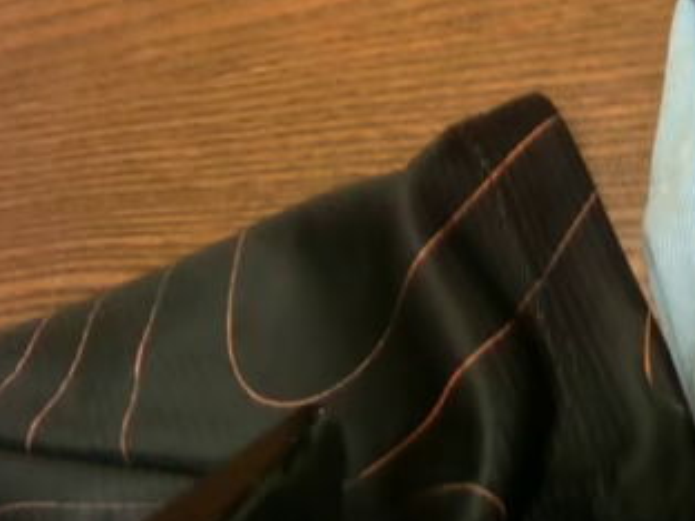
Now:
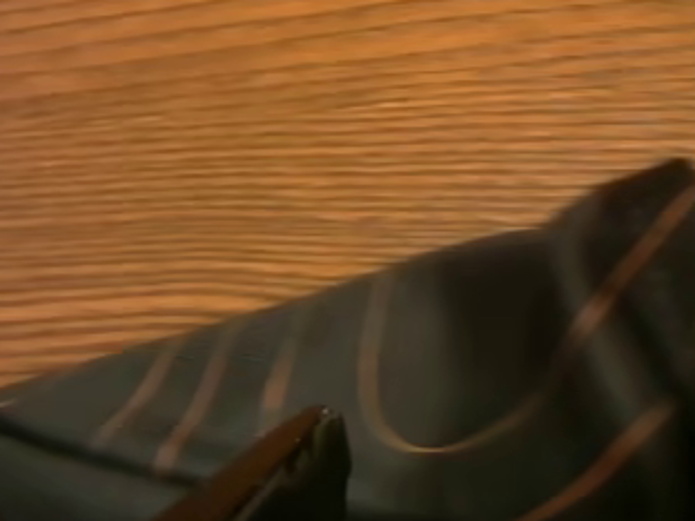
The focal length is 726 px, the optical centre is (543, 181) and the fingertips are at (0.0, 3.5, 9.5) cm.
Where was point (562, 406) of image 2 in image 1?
[406, 347]
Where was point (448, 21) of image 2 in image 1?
out of view
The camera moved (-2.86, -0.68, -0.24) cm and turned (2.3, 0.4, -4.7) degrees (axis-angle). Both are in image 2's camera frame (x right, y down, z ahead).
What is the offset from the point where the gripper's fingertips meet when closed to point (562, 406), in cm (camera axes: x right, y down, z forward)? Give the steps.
Same point in image 1: (406, 347)
Lens distortion: small
Without the rotation = (406, 347) rotated by (-2.3, -0.4, 4.7) degrees = (385, 366)
Shift in x = 385 - 562 = -177 px
Pixels from centre = 385 - 543 = -158 px
Depth = (focal length * move right - pixels from centre * move ahead) / shift = (726 * (-2.86) - (-158) * (-0.24)) / (-177) = (-2076.36 - 37.92) / (-177) = -2114.28 / (-177) = 11.9 cm
Right of the camera = (x - centre x) * depth / focal length = (562 - 543) * 11.9 / 726 = 0.3 cm
Down from the camera = (y - centre y) * depth / focal length = (406 - 181) * 11.9 / 726 = 3.7 cm
Offset = (right, down, depth) - fingertips = (0.3, 3.7, 11.9) - (0.0, 3.5, 9.5) = (0.3, 0.2, 2.4) cm
If I closed now, would that point be between the fingertips? no
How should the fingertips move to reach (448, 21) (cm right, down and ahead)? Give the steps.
Same point in image 1: out of view, so can't triangulate
Estimated depth ≈ 18.0 cm
Right of the camera = (x - centre x) * depth / focal length = (448 - 543) * 18.0 / 726 = -2.4 cm
Down from the camera = (y - centre y) * depth / focal length = (21 - 181) * 18.0 / 726 = -4.0 cm
Offset = (right, down, depth) - fingertips = (-2.4, -4.0, 18.0) - (0.0, 3.5, 9.5) = (-2.4, -7.5, 8.5) cm
If I closed now, would that point be between the fingertips? no
